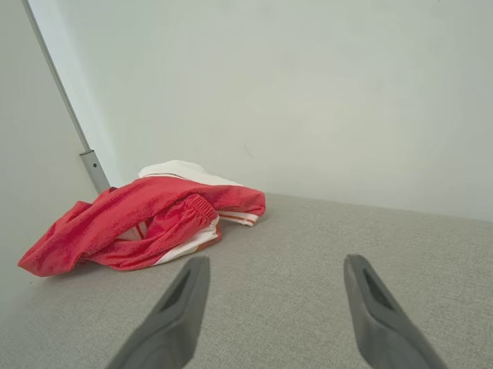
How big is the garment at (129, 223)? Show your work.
Actual size ≈ 27.9 cm
Endpoints: (19, 263), (240, 184)
Apparent size = √((240 - 19)² + (263 - 184)²) = 235 px
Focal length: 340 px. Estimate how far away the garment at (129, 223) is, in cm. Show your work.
Distance = focal length × actual size / apparent size = 340 × 27.9 / 235 = 40.4 cm
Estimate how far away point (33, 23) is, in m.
0.864
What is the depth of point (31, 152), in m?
0.909
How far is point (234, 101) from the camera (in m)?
0.699
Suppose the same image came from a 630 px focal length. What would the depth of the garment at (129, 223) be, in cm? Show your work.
Distance = focal length × actual size / apparent size = 630 × 27.9 / 235 = 74.8 cm
